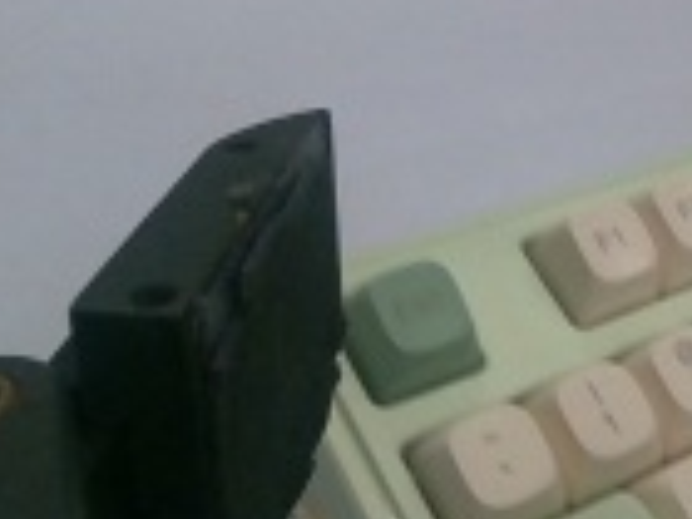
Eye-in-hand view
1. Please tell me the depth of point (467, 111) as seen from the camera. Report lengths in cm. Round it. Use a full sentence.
In this image, the depth of point (467, 111) is roughly 25 centimeters.
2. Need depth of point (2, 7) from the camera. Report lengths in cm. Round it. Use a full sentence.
The estimated depth of point (2, 7) from the camera is 26 centimeters.
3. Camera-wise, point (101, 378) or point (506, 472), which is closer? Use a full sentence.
Checking point (101, 378) against point (506, 472), the one with less depth is point (101, 378).
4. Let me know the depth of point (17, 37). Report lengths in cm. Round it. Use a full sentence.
The z-distance from the camera to point (17, 37) is 25 centimeters.
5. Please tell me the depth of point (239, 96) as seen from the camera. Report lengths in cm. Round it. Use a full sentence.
The estimated depth of point (239, 96) from the camera is 25 centimeters.
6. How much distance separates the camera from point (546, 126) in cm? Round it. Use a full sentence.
The image puts point (546, 126) at a depth of 25 centimeters.
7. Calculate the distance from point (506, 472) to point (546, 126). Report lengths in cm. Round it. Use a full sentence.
Measured in 3D, the distance from point (506, 472) to point (546, 126) is 12 centimeters.
